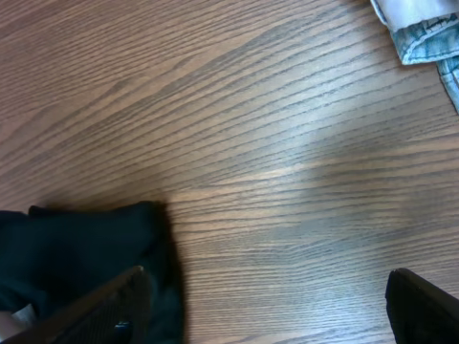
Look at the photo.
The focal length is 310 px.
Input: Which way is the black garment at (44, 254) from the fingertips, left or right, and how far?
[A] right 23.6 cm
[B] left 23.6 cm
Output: [B]
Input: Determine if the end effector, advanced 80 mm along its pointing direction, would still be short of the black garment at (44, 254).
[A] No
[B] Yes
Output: [B]
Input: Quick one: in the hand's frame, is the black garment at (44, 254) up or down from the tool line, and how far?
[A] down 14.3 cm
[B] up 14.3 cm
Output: [A]
